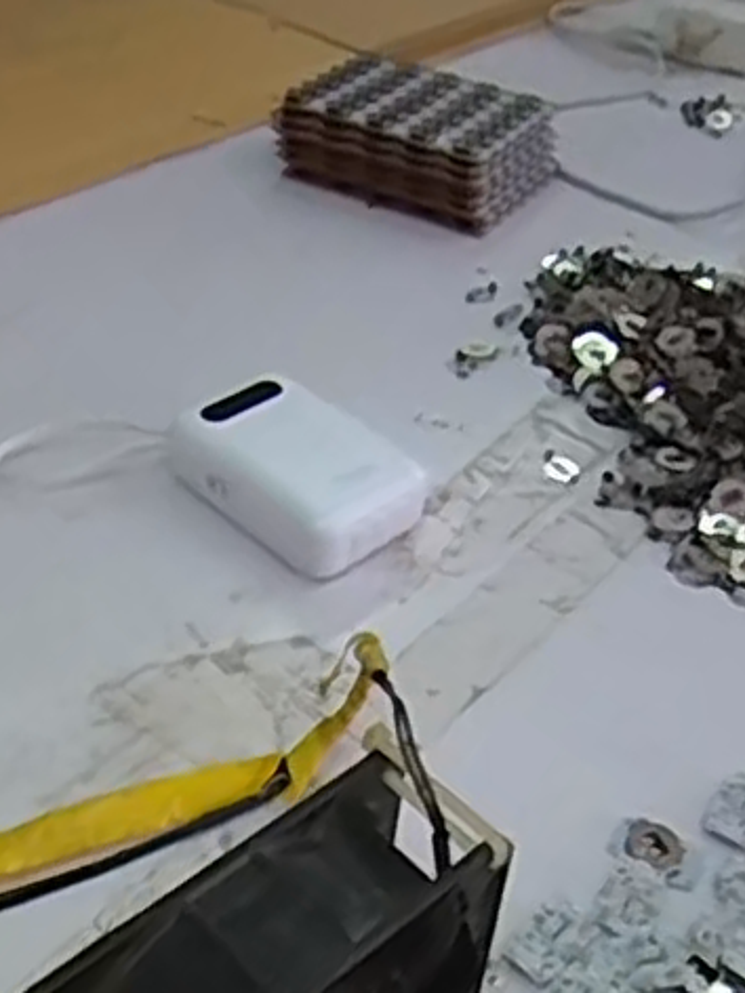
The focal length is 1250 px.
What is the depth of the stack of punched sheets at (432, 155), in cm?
80.8
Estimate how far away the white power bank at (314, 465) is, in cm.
54.5
